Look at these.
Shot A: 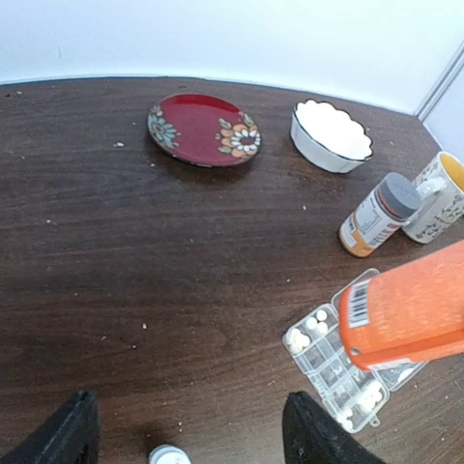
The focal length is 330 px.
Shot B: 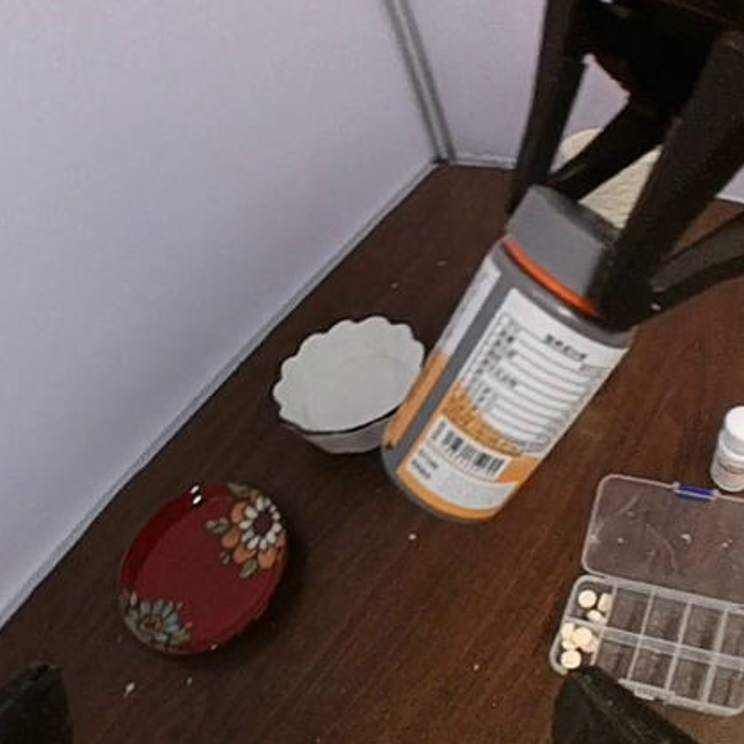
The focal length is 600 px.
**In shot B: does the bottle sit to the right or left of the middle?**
right

